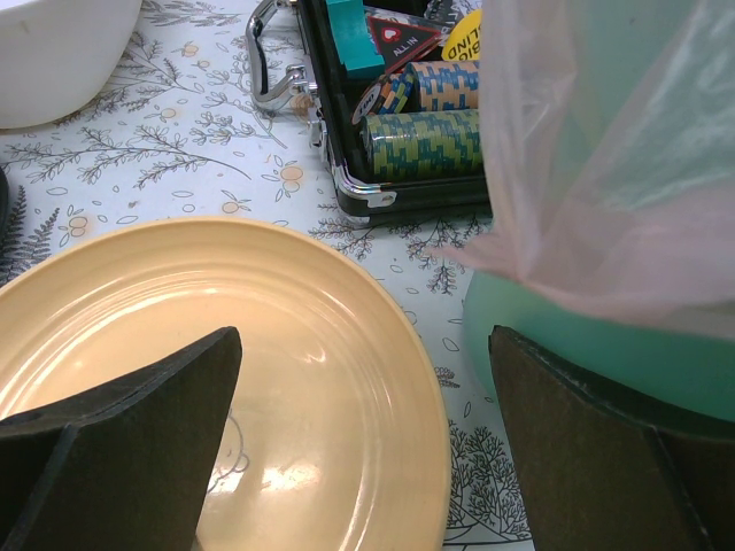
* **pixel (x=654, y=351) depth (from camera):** 9.3 cm
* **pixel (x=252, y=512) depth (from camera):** 17.1 cm
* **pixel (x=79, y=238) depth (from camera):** 23.1 cm
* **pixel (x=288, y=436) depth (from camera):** 18.6 cm
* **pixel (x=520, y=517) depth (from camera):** 18.1 cm
